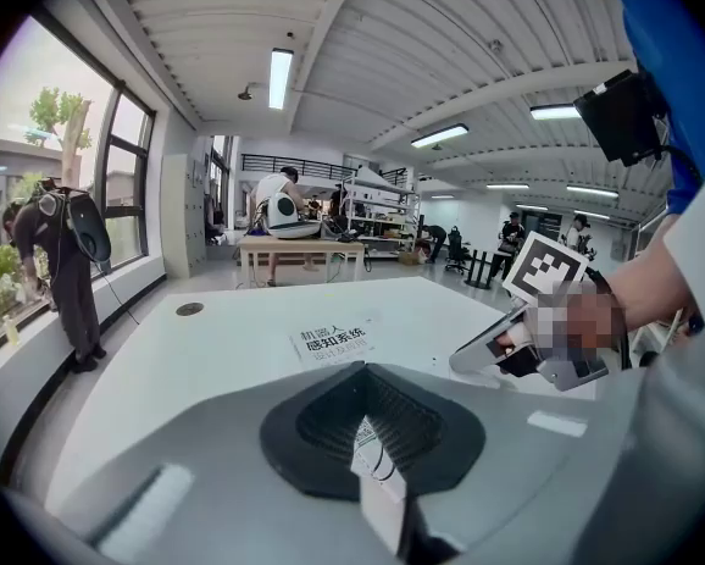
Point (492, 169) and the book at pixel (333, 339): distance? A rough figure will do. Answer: approx. 5.8m
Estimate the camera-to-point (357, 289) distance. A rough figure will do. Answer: approx. 0.5m
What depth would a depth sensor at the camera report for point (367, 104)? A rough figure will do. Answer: approx. 2.2m
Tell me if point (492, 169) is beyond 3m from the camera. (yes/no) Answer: yes
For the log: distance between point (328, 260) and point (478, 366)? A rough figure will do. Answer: approx. 2.3m
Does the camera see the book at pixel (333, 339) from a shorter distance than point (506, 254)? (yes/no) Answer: yes
